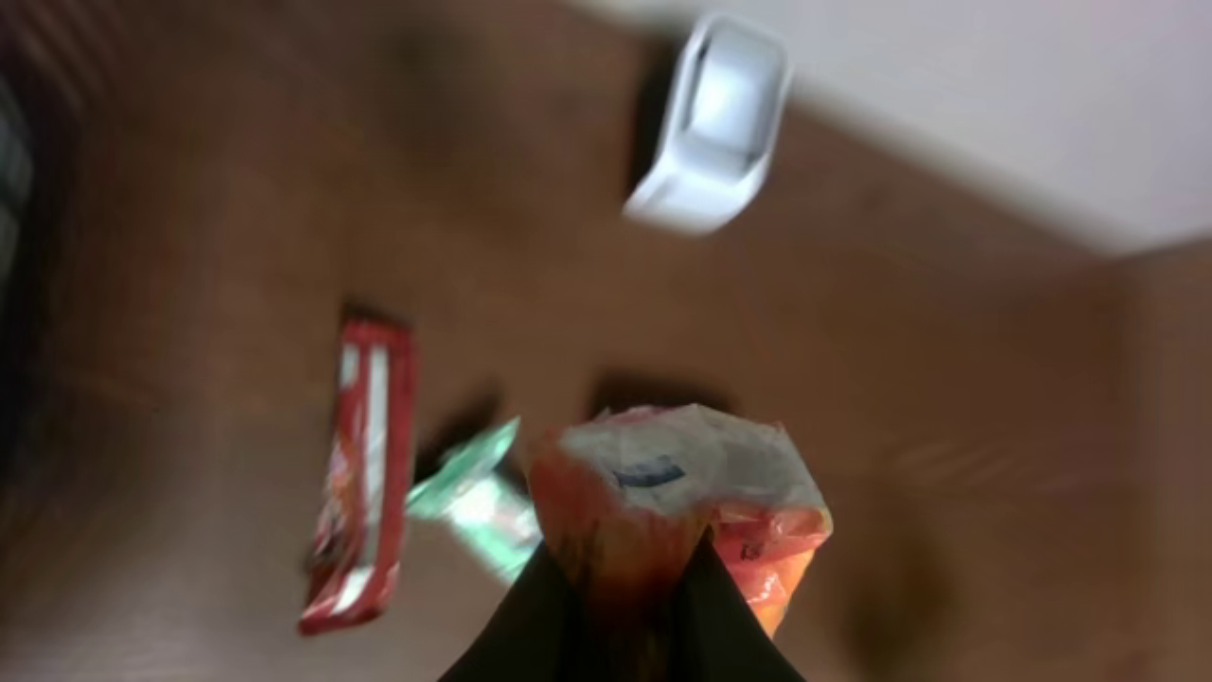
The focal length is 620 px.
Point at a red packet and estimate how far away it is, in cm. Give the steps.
Pixel: (360, 529)
Edges: (344, 626), (388, 324)
Size in pixels = sqrt((388 - 344)^2 + (626 - 324)^2) = 305 px
Physical size ≈ 17.1 cm
Depth = focal length * physical size / size in pixels = 620 * 17.1 / 305 = 34.8 cm
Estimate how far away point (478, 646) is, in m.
0.060
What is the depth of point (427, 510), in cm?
35.6
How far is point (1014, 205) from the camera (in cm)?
75.8
